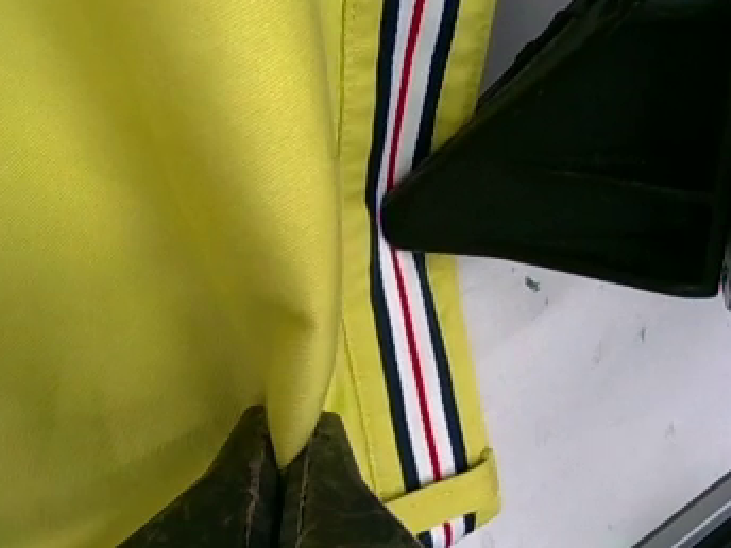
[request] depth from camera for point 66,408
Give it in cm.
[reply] 16.6 cm from the camera.
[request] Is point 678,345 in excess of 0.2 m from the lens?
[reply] Yes.
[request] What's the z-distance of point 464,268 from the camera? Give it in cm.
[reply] Around 24.7 cm.
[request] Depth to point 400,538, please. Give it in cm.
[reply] Estimated at 8.7 cm.
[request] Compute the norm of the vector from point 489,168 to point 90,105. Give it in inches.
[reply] Somewhere around 3.4 in.
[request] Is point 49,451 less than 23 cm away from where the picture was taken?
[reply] Yes.
